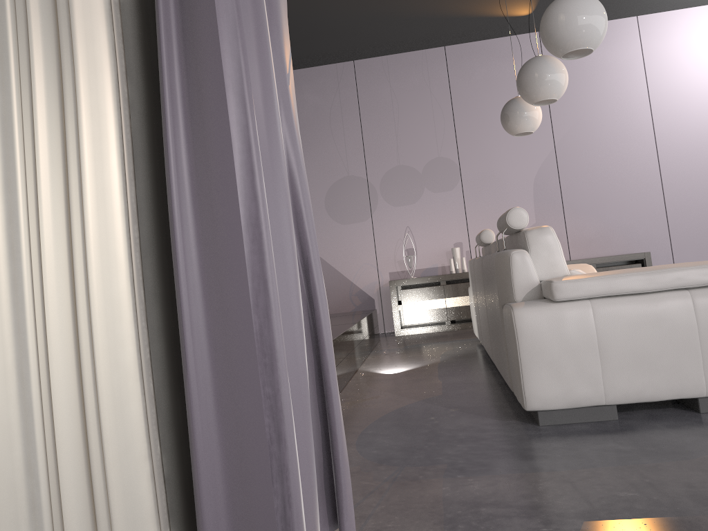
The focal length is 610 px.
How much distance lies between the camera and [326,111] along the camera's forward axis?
266 inches

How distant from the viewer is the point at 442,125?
6585mm

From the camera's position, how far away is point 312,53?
6.41 meters

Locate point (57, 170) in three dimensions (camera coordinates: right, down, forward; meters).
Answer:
(-0.37, -0.08, 0.76)

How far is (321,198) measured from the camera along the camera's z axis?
22.0ft

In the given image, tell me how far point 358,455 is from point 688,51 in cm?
600

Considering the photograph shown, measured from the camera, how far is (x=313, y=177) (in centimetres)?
674

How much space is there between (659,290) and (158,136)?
6.22 feet

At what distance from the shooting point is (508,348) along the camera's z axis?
2466mm

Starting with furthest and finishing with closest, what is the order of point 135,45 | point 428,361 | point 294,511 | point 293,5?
point 293,5 → point 428,361 → point 135,45 → point 294,511

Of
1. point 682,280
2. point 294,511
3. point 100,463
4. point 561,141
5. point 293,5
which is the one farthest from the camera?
point 561,141

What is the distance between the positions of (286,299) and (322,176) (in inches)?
227

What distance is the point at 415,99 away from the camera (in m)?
6.64

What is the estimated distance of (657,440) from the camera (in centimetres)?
196

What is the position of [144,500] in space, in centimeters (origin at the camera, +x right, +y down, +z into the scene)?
(-29, 36, 83)

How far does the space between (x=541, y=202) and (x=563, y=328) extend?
4381mm

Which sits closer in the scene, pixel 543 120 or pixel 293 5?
pixel 293 5

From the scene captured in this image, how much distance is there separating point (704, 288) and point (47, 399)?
2.23 meters

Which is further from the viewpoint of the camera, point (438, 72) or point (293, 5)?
point (438, 72)

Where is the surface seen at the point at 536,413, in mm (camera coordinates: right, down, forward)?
(690, 676, 2319)

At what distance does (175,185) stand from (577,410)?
6.25 ft

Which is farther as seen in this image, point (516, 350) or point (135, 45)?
point (516, 350)

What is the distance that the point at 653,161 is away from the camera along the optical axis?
6.29 m
